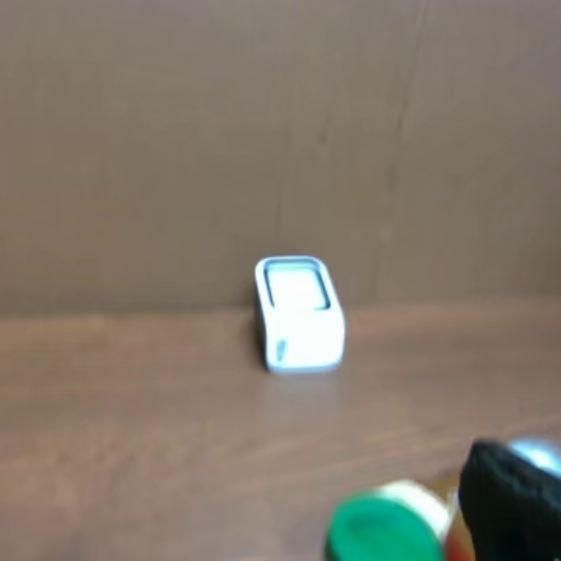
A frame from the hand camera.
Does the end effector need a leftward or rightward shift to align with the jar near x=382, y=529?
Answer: The answer is right.
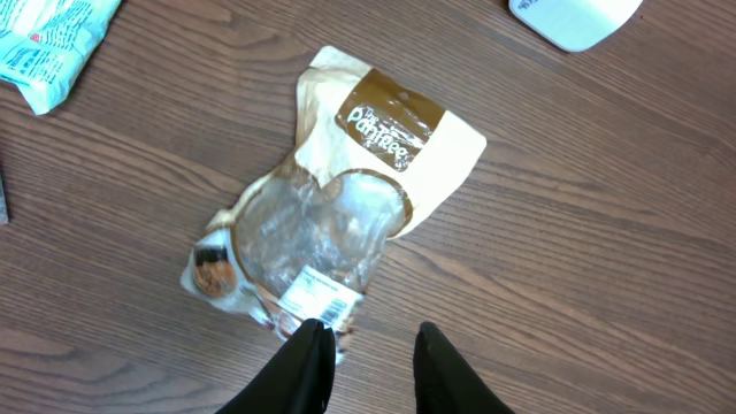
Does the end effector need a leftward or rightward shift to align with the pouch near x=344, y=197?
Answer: The answer is left.
